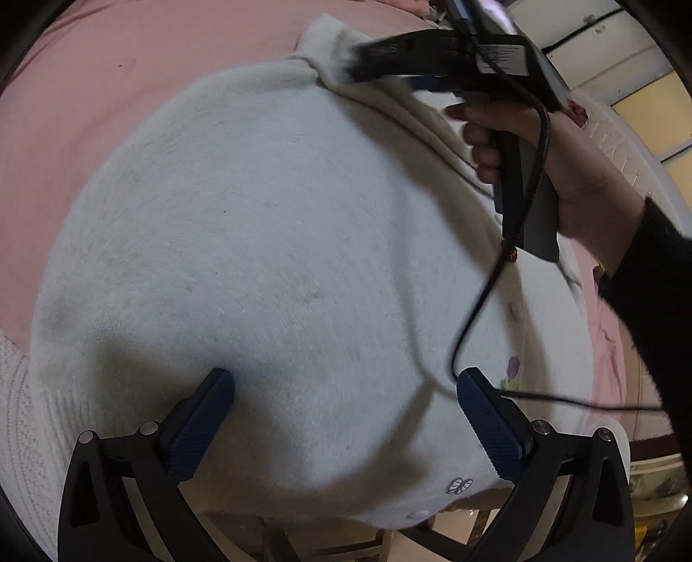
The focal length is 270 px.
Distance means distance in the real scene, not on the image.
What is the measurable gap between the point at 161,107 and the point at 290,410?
0.16m

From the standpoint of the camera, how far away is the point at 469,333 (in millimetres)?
139

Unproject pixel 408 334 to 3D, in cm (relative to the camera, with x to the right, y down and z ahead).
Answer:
(2.9, 1.9, 12.1)

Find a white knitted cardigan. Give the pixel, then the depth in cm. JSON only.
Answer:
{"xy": [277, 241], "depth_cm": 10.2}

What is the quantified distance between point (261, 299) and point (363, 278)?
0.05 metres

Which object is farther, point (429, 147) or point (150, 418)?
point (429, 147)

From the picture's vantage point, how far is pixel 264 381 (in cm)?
9.1

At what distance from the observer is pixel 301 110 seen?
0.417ft

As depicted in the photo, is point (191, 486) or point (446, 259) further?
point (446, 259)

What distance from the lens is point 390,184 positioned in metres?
0.14

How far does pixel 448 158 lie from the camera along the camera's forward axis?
0.20m

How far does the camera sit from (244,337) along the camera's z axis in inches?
3.54

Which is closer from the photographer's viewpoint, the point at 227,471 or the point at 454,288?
the point at 227,471

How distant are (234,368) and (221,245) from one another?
0.04 metres

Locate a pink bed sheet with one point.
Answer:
(108, 87)

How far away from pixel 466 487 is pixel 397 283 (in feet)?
0.48

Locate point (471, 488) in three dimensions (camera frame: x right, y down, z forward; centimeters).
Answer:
(8.8, 13.5, 13.4)

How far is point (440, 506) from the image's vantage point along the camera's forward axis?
12.8cm

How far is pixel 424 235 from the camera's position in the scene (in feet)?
0.47
